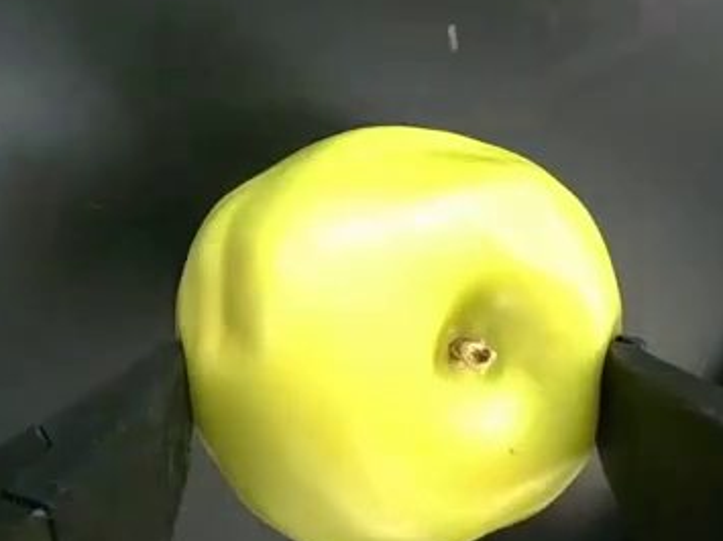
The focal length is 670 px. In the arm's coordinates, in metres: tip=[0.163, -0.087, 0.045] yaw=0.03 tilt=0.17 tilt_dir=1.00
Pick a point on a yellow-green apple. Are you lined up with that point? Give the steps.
Yellow-green apple: pixel (398, 342)
Where the gripper would land: (411, 378)
Error right in the picture ≈ -0.005 m
Error up in the picture ≈ 0.011 m
Picture right, in the arm's axes = (cos(yaw), sin(yaw)) = (cos(0.03), sin(0.03)) = (1.000, 0.030)
Picture up, in the arm's axes = (-sin(yaw), cos(yaw)) = (-0.030, 1.000)
Move = error right × picture right + error up × picture up = -0.005 × (1.000, 0.030) + 0.011 × (-0.030, 1.000) = (-0.005, 0.011) m
Goal = tip + move = (0.163, -0.087) + (-0.005, 0.011) = (0.158, -0.076) m
Distance to move = √((-0.005)² + 0.011²) = 0.012 m
Lined up (within 0.02 m)? 0.012 < 0.02, so yes
